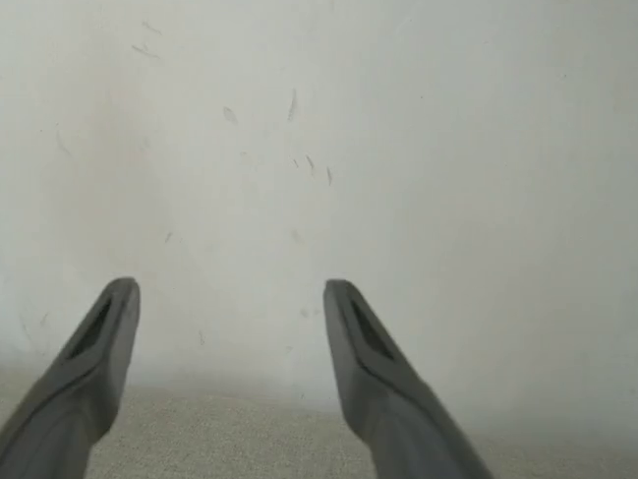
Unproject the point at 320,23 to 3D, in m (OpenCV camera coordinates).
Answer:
(0.001, -0.185, 0.419)

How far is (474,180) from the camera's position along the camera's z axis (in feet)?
1.466

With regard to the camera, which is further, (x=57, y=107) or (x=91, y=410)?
(x=57, y=107)

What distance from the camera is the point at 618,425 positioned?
50.7 cm

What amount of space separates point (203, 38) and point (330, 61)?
0.394ft

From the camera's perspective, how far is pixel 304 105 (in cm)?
44.6

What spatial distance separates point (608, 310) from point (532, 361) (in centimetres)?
7.9

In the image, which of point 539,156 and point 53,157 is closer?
point 539,156

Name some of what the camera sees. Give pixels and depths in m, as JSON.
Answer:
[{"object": "white wall", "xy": [393, 76], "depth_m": 0.426}]

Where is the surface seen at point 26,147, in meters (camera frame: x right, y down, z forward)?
(-0.334, -0.106, 0.508)

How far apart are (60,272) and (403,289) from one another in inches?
15.92

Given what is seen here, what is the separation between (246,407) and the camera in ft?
1.434

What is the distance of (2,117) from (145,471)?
419mm

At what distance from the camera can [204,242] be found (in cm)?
51.2

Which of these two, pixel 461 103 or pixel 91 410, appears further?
pixel 461 103

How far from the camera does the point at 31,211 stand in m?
0.538

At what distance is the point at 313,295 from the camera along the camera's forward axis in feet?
1.678

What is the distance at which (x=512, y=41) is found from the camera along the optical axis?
15.93 inches
